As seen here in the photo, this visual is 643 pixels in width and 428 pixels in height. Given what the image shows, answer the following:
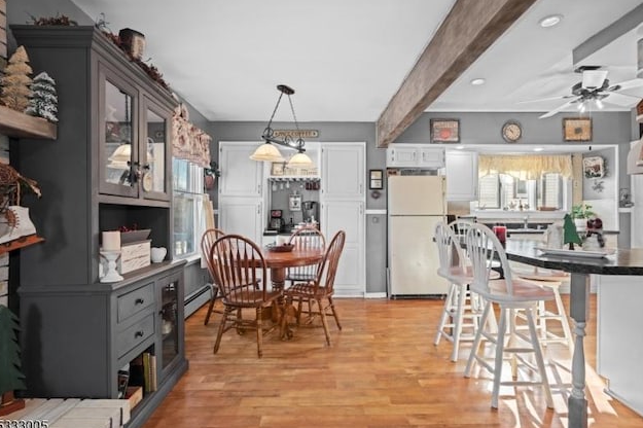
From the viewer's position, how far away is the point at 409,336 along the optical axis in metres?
3.30

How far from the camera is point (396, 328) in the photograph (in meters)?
3.54

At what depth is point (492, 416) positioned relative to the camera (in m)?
2.03

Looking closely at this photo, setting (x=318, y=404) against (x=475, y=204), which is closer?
(x=318, y=404)

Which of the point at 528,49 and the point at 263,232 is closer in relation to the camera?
the point at 528,49

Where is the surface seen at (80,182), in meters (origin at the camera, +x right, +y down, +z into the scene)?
(-1.11, -0.14, 1.65)

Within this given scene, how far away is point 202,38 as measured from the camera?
2.66 m

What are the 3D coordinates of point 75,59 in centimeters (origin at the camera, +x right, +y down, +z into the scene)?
(-114, -72, 166)

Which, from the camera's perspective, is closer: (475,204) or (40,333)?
(40,333)

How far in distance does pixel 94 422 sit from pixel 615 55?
409cm

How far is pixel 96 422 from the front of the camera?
1.50 m

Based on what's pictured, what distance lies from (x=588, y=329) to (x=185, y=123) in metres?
4.47

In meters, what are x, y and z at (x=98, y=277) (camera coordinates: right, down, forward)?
(-1.07, 0.30, 1.71)

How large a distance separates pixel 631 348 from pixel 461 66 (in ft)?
6.37

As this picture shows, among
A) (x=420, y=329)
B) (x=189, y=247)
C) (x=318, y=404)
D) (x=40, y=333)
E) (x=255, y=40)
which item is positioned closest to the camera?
(x=40, y=333)

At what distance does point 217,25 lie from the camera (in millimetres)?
2470

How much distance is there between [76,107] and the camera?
5.43ft

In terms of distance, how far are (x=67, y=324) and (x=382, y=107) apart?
148 inches

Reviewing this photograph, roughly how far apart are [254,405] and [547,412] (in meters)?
1.72

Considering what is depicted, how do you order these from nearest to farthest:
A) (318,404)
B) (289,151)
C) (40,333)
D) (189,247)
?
(40,333), (318,404), (189,247), (289,151)

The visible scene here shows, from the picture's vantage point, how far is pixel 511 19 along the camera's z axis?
170 cm

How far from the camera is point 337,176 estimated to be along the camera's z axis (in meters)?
4.96

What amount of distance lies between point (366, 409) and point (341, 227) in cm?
300
